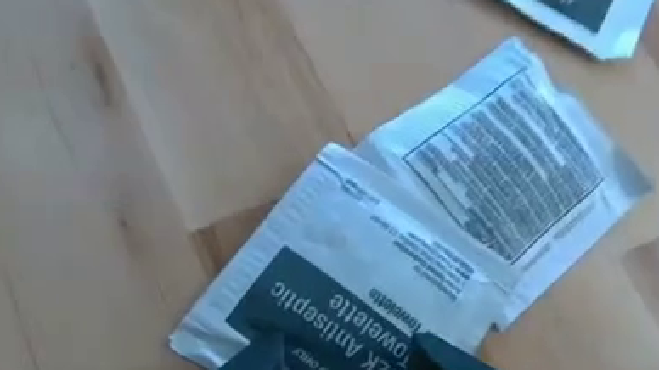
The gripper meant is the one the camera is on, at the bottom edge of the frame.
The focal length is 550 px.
Operator: What distance along the pointing axis separates the jaws from the packet near (355, 270) in millimetres? Digits only.
Robot: 12
Operator: In the end effector frame, what up/down move lines me up with the packet near (355, 270) in millimetres?
Robot: 13 up
Operator: Fingertips to the dark label near (349, 347), what's the distance in millimetres? Digits only.
Robot: 2
